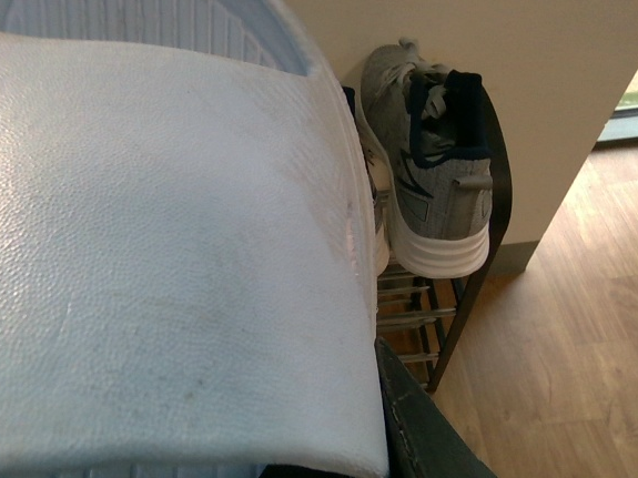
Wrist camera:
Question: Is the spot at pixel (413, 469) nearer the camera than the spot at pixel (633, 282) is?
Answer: yes

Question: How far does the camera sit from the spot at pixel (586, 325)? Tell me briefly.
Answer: 79.9 cm or so.

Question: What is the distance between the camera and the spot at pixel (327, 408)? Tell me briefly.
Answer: Somewhere near 6.4 cm.

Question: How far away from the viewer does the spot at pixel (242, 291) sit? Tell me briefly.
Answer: Depth: 6.4 cm.

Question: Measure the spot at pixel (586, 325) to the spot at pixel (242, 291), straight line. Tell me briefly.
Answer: roughly 90.5 cm

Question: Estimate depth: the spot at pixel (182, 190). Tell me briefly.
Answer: I'd say 6.8 cm.

